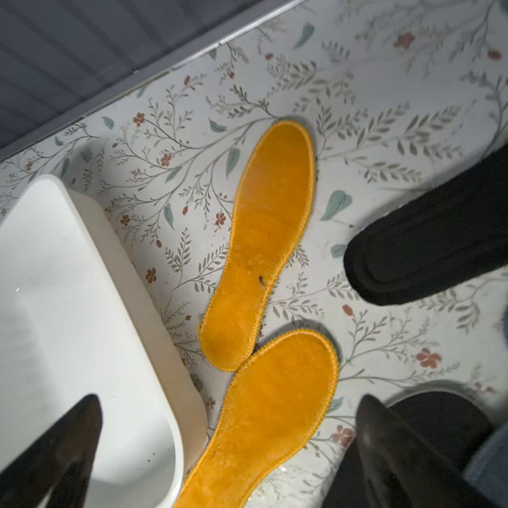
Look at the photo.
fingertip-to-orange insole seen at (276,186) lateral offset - Right: 4.2 cm.
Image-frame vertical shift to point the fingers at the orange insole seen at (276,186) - Up.
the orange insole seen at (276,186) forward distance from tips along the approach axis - 21.6 cm.
